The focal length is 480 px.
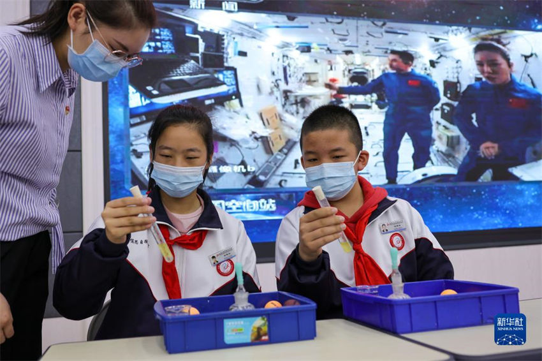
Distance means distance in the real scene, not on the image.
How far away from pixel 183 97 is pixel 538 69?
232 cm

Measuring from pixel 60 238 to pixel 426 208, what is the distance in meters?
2.19

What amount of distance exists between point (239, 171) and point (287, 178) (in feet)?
0.91

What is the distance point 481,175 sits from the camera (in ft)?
10.1

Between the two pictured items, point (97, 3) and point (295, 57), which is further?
point (295, 57)

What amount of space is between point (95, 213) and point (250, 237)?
2.70 feet

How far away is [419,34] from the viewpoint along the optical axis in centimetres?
298

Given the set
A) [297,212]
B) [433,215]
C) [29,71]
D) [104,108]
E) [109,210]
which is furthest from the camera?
[433,215]

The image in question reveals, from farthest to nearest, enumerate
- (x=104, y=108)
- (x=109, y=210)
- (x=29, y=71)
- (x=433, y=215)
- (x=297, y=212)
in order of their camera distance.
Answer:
(x=433, y=215)
(x=104, y=108)
(x=297, y=212)
(x=29, y=71)
(x=109, y=210)

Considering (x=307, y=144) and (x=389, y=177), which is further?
(x=389, y=177)

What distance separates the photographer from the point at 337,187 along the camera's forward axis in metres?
1.54

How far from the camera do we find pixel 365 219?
1477mm

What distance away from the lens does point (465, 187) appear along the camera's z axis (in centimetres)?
304

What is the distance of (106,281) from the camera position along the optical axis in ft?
3.83

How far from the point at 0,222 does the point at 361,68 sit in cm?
221

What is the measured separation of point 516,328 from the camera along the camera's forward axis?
0.95m

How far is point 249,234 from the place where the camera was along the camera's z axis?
2.68 m

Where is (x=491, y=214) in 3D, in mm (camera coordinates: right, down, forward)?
(1408, 218, 3090)

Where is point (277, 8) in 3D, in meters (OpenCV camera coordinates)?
(0.03, -0.97, 2.73)

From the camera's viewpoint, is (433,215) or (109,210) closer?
(109,210)

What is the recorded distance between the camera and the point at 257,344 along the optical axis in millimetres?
917

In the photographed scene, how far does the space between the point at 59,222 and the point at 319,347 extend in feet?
2.98

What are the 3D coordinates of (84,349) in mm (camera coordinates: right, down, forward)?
(-355, 321, 919)
